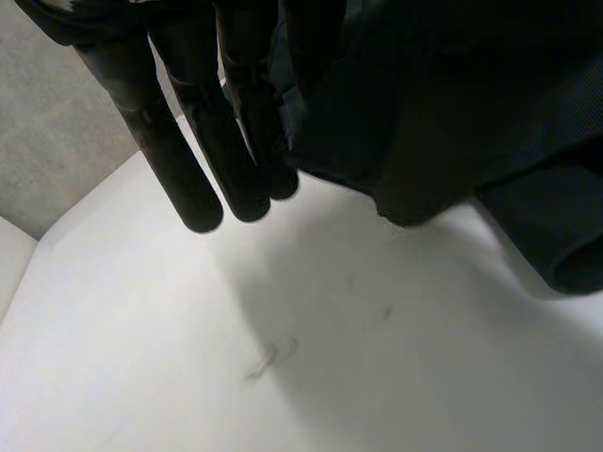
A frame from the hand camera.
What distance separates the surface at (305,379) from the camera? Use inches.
5.1 inches.

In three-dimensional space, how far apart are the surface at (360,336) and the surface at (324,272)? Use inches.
1.5 inches.

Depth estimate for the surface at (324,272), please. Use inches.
6.4 inches.

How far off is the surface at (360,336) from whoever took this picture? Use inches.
5.1 inches.

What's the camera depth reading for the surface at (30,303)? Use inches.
14.9 inches.

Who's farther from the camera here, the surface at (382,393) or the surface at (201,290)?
The surface at (201,290).

